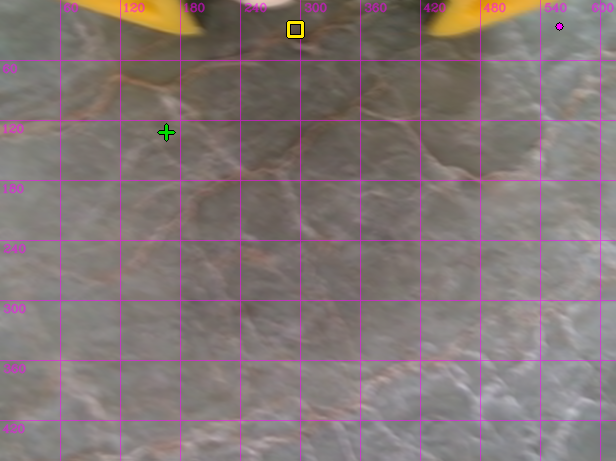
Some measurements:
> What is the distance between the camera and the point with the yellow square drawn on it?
3.7 inches
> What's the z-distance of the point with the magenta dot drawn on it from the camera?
3.8 inches
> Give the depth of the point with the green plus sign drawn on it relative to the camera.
3.5 inches
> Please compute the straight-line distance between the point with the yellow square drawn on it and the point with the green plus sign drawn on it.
1.1 inches
